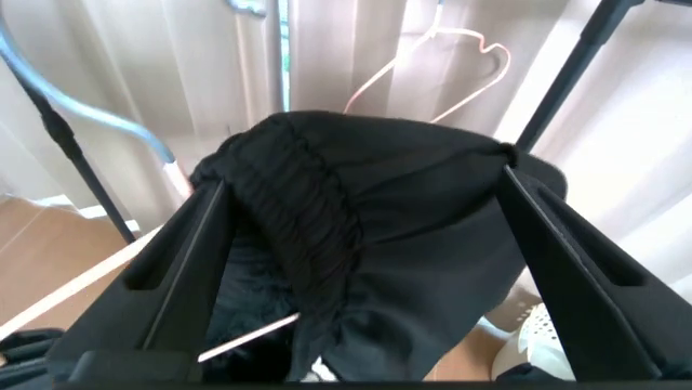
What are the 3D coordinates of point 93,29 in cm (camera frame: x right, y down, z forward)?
(-49.2, -32.0, 67.6)

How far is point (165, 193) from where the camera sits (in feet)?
3.77

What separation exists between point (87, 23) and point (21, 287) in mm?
1076

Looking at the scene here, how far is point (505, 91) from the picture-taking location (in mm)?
550

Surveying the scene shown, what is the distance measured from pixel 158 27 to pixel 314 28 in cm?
30.4

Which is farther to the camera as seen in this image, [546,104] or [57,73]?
[57,73]

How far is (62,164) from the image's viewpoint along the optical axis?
1.15 metres

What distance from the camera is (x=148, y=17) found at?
0.62 metres

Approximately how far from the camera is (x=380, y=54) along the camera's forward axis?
0.57 meters

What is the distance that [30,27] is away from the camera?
70.3cm

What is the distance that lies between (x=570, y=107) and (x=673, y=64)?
13.5 cm

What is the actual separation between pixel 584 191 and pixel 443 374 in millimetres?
802

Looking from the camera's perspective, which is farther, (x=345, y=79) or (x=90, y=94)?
(x=90, y=94)

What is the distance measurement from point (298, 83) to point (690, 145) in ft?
2.15

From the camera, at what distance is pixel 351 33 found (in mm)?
558

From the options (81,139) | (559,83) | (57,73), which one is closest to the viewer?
(559,83)

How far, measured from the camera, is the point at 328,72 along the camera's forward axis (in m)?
0.62

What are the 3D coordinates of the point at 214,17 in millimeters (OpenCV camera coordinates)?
(-224, -303, 598)

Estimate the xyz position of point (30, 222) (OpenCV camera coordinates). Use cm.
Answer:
(-126.7, 11.9, 138.8)

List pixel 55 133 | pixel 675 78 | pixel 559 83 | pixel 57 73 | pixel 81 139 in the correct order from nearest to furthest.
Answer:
pixel 559 83 < pixel 675 78 < pixel 55 133 < pixel 57 73 < pixel 81 139

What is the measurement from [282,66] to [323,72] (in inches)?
2.88

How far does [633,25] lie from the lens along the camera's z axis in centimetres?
46.0
